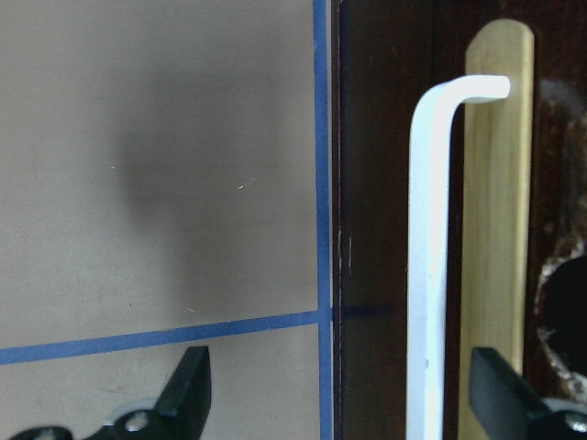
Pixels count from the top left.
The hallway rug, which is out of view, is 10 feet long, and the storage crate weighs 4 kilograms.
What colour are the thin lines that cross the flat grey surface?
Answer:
Blue
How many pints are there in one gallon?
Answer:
There are 8 pints in one gallon.
Give the depth of the point at (349, 102) relative to the camera.
Answer:
About 28.2 cm.
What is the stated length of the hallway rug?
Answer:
10 feet
distance from camera to the point at (568, 37)?
Answer:
About 12.9 cm.
From where this photo was taken, how far away is the point at (25, 217)?
Answer:
About 25.8 cm.
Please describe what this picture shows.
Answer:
The picture shows a close view of a bar handle on a dark brown panel, with a flat grey surface marked by thin lines on the left and parts of a gripper at the bottom edge.
Which one is more in the foreground, the point at (87, 323) or the white bar handle at (429, 258)?
Answer:
The white bar handle at (429, 258).
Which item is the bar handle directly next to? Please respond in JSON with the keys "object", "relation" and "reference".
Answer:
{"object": "bar handle", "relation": "next to", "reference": "light wooden strip"}
